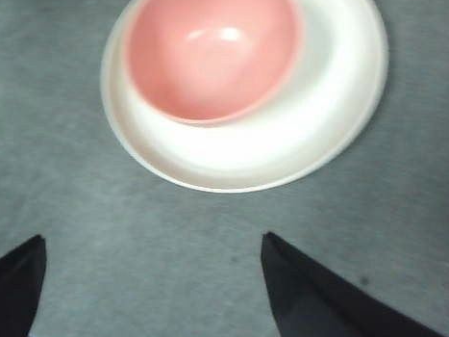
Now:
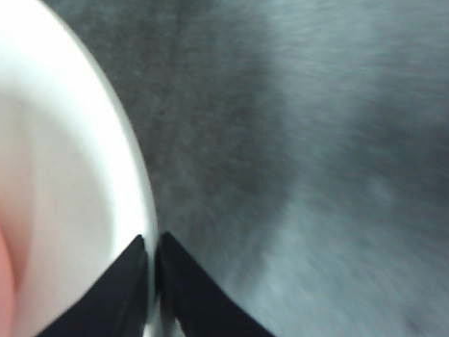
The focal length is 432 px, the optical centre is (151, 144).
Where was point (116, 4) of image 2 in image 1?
out of view
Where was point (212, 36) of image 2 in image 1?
out of view
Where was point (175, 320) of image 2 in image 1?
on the gripper
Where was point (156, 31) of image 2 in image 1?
out of view
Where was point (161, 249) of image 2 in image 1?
on the gripper
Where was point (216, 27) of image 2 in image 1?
out of view
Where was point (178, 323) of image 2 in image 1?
on the gripper
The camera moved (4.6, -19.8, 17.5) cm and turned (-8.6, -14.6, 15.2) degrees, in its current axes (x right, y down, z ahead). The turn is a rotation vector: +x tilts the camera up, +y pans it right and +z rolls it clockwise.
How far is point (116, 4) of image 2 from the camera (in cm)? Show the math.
Same point in image 1: out of view, so can't triangulate
Depth ≈ 19.5 cm
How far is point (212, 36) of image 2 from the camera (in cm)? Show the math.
Same point in image 1: out of view, so can't triangulate
Depth ≈ 16.6 cm
